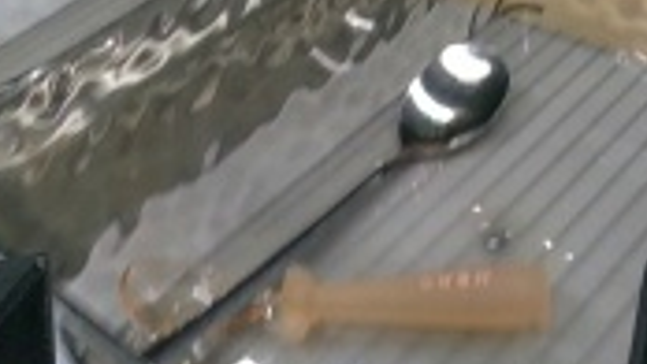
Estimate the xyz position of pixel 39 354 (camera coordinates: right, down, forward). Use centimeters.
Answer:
(-3.3, 2.0, 8.9)

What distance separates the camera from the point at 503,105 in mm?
320

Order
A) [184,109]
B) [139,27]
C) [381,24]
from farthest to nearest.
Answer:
[381,24] → [184,109] → [139,27]

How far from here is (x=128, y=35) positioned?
255 millimetres

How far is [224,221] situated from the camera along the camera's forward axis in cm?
28.7

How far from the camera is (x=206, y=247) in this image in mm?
278

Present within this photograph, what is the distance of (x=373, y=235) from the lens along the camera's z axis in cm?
27.7

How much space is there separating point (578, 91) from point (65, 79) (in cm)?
19.3

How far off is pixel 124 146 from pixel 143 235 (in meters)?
0.034

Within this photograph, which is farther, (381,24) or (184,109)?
(381,24)

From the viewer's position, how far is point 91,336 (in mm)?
165

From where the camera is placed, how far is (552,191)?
28.4 cm

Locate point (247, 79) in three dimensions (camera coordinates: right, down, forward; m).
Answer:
(-0.028, -0.036, 0.291)

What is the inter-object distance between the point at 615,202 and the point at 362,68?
0.337ft

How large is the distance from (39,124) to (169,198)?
0.065 metres

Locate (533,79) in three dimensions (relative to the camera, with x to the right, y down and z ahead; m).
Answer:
(0.082, -0.040, 0.330)

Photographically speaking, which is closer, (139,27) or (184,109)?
(139,27)

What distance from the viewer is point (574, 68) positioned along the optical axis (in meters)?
0.333

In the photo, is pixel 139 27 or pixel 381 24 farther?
pixel 381 24

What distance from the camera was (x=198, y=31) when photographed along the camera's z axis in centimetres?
27.7

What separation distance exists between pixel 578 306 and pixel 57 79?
17.1 centimetres

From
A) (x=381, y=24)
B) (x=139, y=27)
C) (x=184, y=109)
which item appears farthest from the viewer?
(x=381, y=24)

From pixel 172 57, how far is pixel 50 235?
73 mm
